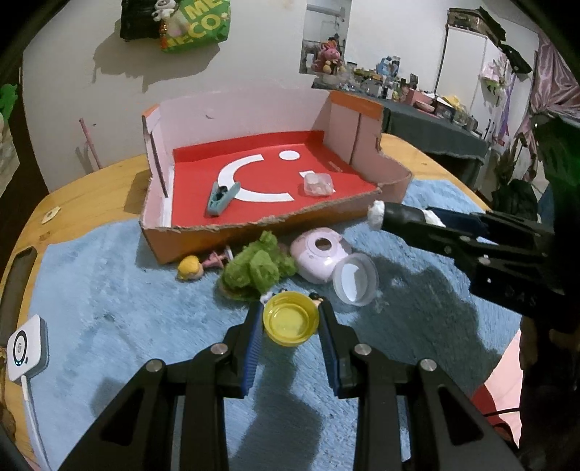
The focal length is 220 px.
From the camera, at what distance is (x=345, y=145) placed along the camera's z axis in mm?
320

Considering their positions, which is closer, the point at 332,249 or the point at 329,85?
the point at 332,249

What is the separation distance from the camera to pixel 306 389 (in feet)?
0.40

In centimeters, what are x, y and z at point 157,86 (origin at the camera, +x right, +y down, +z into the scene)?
(-70.6, -87.5, 78.5)

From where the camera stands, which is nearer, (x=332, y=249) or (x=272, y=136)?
(x=332, y=249)

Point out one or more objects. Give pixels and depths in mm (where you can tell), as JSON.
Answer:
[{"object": "clear round dish", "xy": [355, 279]}, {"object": "fluffy blue mat", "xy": [108, 308], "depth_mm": 140}, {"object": "round yellow plastic lid", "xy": [290, 319], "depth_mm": 117}, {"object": "teal clip", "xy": [221, 197], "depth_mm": 229}, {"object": "green plush toy", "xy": [257, 268], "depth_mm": 139}, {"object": "small clear plastic case", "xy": [318, 183]}]

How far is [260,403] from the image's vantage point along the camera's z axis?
115 millimetres

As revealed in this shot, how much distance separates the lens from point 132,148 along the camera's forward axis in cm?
94.6

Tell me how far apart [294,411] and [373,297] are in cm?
10.3

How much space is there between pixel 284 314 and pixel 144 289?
12.9 centimetres

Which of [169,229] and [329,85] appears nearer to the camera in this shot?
[169,229]

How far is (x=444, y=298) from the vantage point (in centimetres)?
17.2

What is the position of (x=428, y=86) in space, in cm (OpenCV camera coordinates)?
(116.1, -137.7, 120.3)

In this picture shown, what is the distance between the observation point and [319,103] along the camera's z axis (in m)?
0.31

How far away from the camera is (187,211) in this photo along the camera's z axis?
22.6 centimetres

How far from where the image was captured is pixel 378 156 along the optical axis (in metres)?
0.26

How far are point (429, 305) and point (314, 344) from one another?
0.364 feet

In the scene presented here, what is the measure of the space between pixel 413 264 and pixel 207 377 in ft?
0.67
